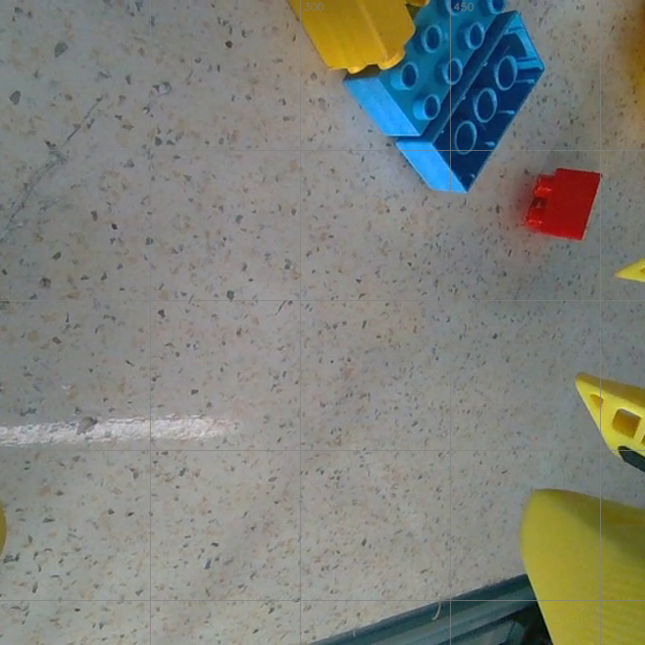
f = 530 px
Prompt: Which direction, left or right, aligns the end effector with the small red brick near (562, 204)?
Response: Right.

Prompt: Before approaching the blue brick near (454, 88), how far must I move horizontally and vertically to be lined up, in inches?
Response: Right by 2.9 inches, up by 2.4 inches.

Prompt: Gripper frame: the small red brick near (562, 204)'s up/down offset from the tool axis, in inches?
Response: Up by 0.3 inches.

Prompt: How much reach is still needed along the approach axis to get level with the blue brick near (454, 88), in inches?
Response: 6.0 inches.

